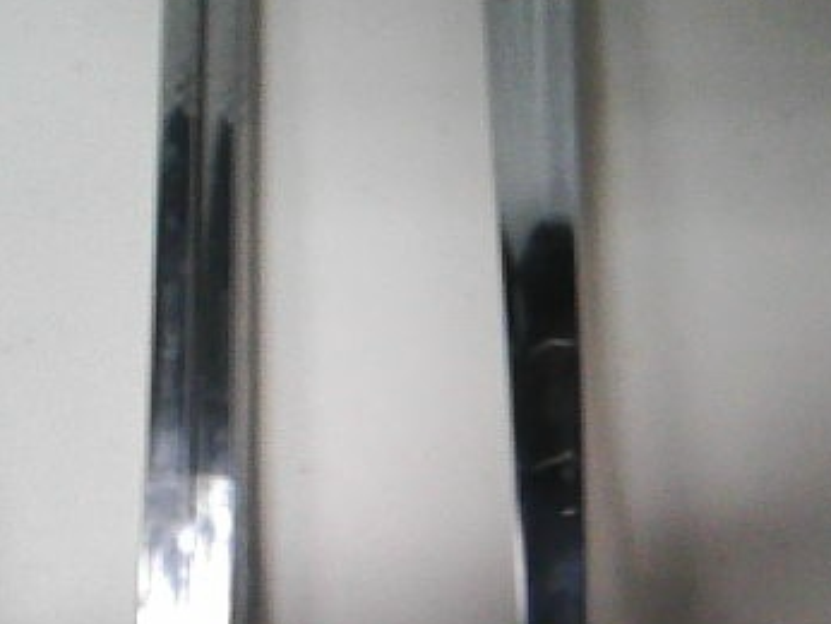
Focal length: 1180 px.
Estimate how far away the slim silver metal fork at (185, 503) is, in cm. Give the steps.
True size ≈ 1.1 cm
Edge pixels: (146, 503), (246, 504)
Size in pixels = √((246 − 146)² + (504 − 503)²) = 100 px
Distance = focal length × true size / size in pixels = 1180 × 1.1 / 100 = 13.0 cm
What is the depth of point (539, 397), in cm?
12.0
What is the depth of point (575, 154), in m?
0.119
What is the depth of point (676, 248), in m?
0.120
